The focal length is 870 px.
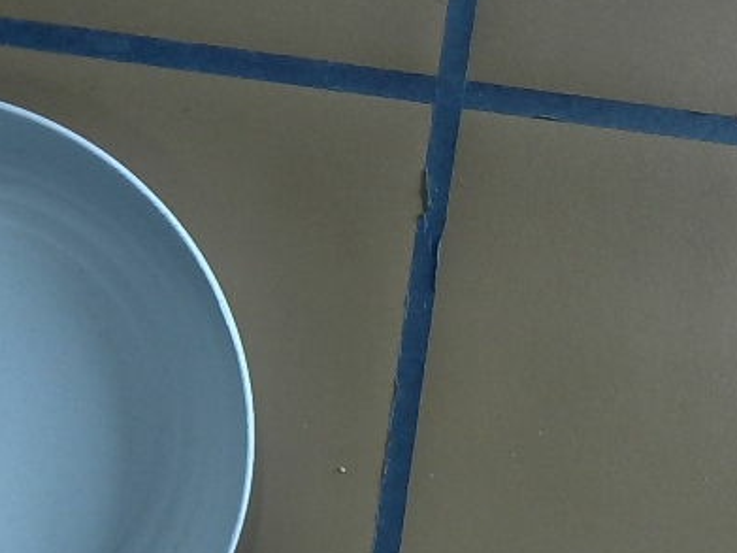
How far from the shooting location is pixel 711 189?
31.5 cm

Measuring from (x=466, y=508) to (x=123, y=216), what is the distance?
0.530 feet

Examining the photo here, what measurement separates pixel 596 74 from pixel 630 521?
166 mm

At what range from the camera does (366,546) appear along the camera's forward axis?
32.0 centimetres

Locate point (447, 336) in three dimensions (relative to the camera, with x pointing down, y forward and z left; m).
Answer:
(0.022, 0.319, -0.029)

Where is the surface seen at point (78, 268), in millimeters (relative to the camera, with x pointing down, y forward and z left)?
(-2, 318, 103)

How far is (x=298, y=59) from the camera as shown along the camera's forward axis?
0.321 m

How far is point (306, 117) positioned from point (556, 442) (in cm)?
15.0

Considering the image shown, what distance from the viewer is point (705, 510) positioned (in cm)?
31.5

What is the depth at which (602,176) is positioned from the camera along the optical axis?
0.317m

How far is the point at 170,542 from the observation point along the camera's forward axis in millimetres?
312

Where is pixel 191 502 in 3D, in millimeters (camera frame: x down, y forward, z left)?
(81, 311, 63)

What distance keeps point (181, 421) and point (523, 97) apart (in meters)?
0.170

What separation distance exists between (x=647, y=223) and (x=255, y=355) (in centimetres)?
15.2

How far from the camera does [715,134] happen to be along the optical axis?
315 mm

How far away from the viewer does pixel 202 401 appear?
31.1cm

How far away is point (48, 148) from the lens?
305mm

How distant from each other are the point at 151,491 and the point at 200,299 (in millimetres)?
74
